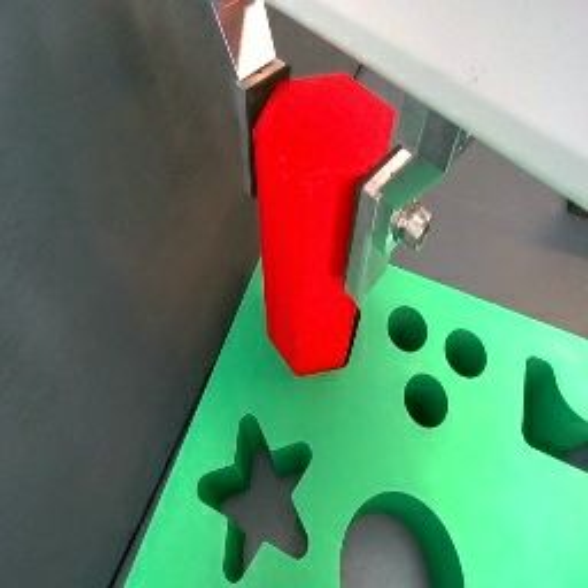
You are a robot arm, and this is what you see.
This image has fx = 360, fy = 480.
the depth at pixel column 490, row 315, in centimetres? Approximately 20.1 centimetres.
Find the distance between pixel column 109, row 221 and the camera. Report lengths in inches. Approximately 8.3 inches.
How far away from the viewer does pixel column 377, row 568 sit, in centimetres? Approximately 19.8 centimetres.
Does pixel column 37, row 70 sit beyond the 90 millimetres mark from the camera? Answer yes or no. Yes.
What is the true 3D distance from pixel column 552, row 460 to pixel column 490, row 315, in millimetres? Approximately 61 millimetres.
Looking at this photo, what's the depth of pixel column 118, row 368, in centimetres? Approximately 20.8 centimetres.
